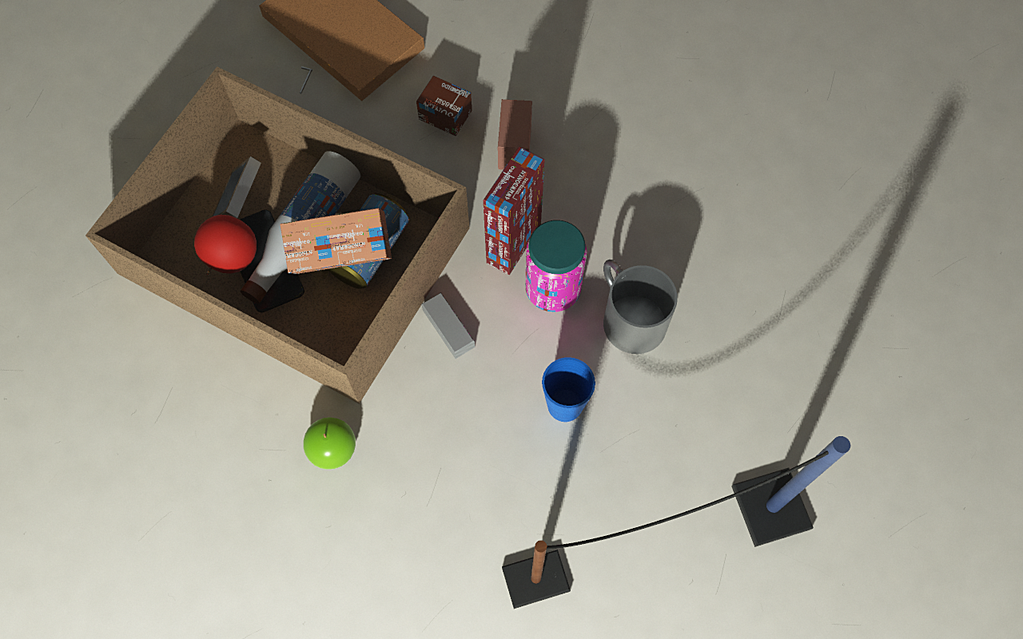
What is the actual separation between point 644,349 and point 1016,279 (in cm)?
54.1

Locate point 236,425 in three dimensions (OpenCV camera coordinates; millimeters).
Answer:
(-366, 141, 1386)

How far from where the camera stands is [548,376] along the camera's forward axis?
4.371 feet

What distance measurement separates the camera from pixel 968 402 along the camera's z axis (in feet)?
4.59

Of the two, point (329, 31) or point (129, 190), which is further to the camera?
point (329, 31)

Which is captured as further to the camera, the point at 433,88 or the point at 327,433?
the point at 433,88

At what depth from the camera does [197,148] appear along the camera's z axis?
58.70 inches

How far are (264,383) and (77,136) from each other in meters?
0.50

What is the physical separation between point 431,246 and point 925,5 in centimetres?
90.0

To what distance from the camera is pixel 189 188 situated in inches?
59.71

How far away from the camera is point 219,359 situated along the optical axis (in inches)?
55.96

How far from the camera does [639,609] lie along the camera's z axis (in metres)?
1.30

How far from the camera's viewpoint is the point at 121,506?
1346mm

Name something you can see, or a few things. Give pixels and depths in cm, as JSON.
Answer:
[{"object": "box", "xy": [513, 209], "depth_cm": 130.6}]

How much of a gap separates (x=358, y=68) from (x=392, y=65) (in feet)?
0.17

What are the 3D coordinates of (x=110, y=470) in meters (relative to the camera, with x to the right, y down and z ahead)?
(-0.524, 0.197, 1.364)

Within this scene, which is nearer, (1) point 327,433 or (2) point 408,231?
(1) point 327,433

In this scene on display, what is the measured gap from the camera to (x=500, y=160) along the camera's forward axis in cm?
150.8
